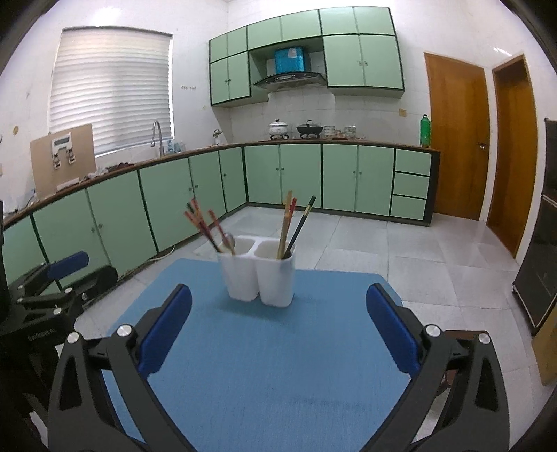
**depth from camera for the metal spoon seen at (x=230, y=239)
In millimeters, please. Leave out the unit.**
433

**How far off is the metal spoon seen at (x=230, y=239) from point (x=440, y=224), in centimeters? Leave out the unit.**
233.5

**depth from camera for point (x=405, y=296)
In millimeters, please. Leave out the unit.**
1038

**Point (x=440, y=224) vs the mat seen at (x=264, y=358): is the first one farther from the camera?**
Yep

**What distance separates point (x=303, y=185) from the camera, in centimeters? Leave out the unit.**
225.0

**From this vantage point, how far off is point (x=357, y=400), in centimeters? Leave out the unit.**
21.4

